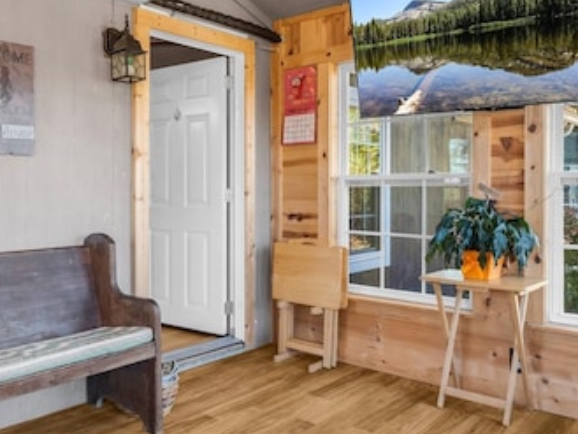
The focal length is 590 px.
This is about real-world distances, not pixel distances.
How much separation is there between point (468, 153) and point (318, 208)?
1058 millimetres

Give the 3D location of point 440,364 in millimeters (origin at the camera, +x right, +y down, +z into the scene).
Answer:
(871, 861, 3713)

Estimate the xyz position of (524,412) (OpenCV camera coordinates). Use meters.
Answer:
(1.20, 1.00, 3.34)

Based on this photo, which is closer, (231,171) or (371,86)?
(371,86)

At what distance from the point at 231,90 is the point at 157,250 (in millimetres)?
1422

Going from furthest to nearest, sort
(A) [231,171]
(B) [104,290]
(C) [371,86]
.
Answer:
(A) [231,171] > (C) [371,86] > (B) [104,290]

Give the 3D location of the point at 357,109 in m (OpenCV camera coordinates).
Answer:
(0.46, -0.75, 4.16)

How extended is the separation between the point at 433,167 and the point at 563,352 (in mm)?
1224

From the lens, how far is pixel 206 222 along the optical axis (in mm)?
4327

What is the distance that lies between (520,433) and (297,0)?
2899 mm

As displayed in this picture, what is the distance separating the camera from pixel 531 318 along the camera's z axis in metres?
3.39

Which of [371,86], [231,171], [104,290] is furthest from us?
[231,171]

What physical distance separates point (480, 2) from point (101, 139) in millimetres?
2123

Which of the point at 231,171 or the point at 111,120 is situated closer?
the point at 111,120

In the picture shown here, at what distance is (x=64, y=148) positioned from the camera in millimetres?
3055

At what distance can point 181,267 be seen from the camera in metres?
4.54

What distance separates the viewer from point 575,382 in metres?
3.27

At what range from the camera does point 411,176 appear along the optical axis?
12.7 ft

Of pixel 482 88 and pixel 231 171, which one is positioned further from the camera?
pixel 231 171

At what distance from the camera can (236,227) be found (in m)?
4.24

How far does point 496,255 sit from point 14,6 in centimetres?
272

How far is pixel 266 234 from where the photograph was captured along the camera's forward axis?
444 centimetres

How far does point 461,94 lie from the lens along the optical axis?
3.28 meters
